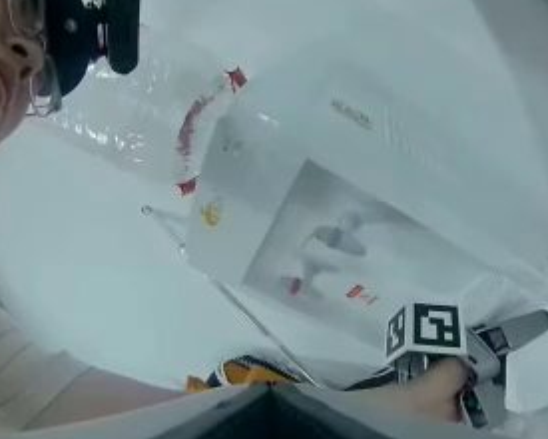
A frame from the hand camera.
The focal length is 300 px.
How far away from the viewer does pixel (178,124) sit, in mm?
437

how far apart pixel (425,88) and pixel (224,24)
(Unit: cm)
38.4

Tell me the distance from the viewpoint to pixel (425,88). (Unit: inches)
18.8

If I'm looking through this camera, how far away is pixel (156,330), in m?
1.360

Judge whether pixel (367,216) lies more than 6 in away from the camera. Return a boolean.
true

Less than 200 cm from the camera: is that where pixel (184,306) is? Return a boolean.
true

